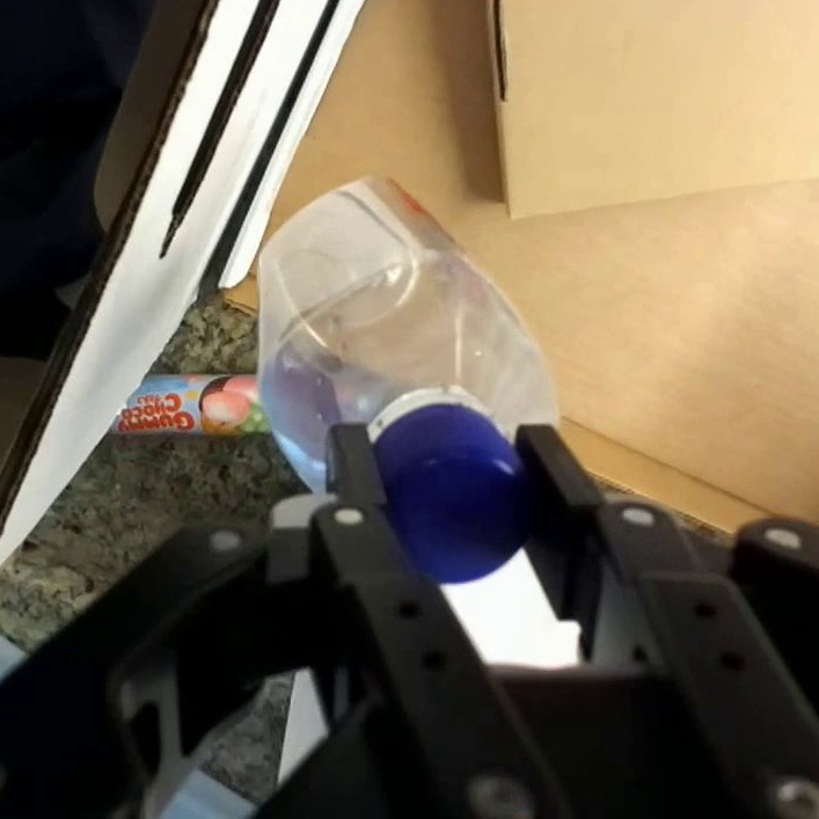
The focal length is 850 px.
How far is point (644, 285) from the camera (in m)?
0.451
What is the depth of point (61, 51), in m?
0.265
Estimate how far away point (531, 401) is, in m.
0.187
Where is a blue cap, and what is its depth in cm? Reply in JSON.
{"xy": [453, 473], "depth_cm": 14.5}
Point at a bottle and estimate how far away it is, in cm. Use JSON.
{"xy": [401, 351], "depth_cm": 18.7}
